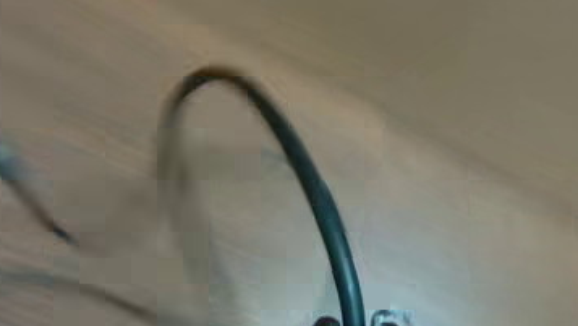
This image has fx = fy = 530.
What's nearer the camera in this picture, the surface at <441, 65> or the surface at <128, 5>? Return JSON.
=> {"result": "surface at <441, 65>"}
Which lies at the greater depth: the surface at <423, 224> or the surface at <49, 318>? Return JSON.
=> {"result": "surface at <423, 224>"}
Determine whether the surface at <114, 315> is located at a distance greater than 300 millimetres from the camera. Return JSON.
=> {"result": true}
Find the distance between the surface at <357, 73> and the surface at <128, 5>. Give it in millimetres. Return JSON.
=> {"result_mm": 225}
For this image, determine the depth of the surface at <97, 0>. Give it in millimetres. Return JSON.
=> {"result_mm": 518}
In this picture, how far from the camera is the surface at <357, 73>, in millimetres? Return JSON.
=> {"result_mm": 499}
